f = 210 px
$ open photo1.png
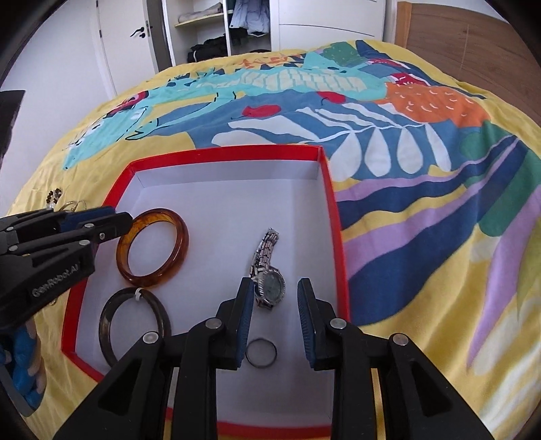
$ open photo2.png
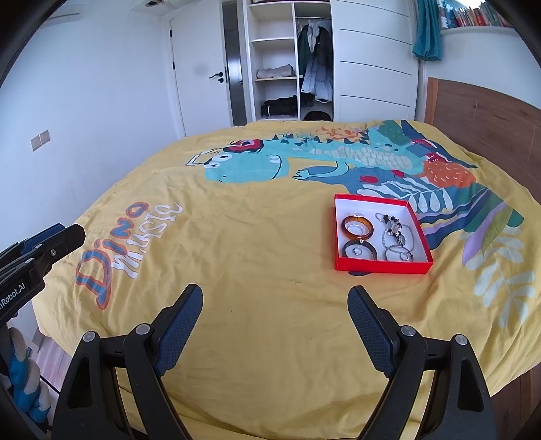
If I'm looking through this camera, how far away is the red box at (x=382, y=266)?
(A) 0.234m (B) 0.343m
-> (B)
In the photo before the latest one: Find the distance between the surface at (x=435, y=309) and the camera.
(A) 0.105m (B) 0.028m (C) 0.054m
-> (A)
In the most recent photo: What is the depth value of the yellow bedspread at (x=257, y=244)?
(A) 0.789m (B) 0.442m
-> (B)
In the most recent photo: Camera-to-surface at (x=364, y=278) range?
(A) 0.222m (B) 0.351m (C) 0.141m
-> (B)
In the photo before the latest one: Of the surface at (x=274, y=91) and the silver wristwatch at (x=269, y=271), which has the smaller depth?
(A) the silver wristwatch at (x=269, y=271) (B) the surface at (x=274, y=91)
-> (A)
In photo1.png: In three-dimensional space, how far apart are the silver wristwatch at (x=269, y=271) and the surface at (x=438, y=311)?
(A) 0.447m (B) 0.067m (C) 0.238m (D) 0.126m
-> (D)
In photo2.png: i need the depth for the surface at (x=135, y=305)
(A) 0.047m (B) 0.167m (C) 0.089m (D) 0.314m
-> (D)
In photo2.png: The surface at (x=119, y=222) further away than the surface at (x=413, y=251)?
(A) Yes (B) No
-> (A)
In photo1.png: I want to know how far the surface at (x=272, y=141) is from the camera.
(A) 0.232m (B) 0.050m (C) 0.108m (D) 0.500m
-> (A)
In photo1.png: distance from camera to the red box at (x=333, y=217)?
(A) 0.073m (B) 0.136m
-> (B)
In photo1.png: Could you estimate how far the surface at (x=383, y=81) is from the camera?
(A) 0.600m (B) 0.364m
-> (B)
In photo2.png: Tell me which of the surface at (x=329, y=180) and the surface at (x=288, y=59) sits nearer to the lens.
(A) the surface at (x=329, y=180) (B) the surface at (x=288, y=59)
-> (A)
